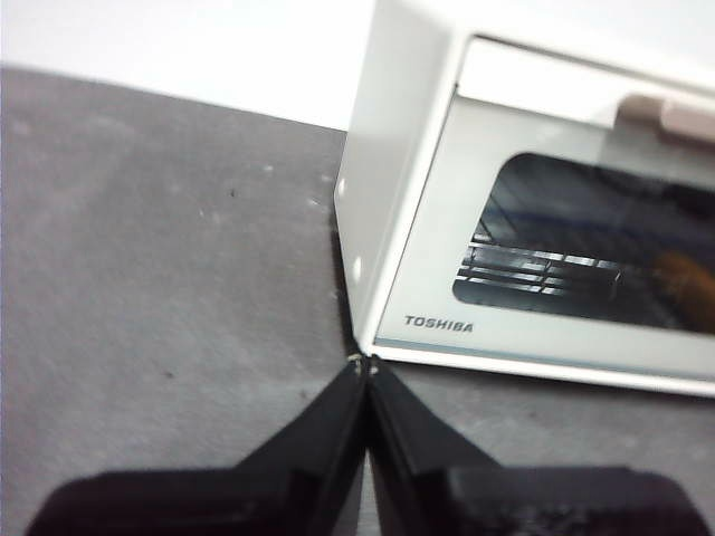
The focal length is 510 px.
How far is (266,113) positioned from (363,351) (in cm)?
51.8

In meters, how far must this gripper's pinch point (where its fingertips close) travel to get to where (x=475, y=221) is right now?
0.15

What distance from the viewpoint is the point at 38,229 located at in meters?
0.36

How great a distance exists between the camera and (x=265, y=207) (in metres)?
0.47

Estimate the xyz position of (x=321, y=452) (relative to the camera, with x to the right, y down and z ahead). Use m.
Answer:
(-0.007, 0.030, 0.082)

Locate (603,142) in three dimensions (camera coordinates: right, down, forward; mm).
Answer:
(108, -58, 232)

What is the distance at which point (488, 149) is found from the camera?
0.746 feet

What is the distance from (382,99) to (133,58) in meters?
0.50

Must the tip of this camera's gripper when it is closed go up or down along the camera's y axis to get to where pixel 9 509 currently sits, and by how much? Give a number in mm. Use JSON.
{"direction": "down", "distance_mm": 66}

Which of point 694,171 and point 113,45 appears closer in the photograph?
point 694,171

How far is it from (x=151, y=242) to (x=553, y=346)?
28.9 cm

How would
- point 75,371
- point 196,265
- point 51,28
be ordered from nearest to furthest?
point 75,371 → point 196,265 → point 51,28

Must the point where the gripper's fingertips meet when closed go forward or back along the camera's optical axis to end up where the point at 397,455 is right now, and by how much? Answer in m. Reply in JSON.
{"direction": "back", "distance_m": 0.041}

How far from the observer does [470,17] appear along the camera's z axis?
0.656ft

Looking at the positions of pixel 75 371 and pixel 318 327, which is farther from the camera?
pixel 318 327

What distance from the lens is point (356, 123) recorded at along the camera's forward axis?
1.269 feet

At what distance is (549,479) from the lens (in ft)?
0.18

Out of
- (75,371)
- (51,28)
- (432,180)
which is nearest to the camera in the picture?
(432,180)

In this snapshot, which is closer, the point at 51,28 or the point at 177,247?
the point at 177,247

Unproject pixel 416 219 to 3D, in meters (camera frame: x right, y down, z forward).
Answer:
(0.024, -0.024, 0.243)

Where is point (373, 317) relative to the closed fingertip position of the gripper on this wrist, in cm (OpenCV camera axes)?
(0.3, -0.3, 15.1)

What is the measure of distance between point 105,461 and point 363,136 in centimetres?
24.4

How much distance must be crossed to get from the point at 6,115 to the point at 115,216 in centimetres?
22.8

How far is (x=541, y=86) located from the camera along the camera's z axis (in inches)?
8.41

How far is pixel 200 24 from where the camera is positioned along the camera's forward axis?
0.64 meters

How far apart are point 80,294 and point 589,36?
30.8 centimetres

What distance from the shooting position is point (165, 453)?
9.33 inches
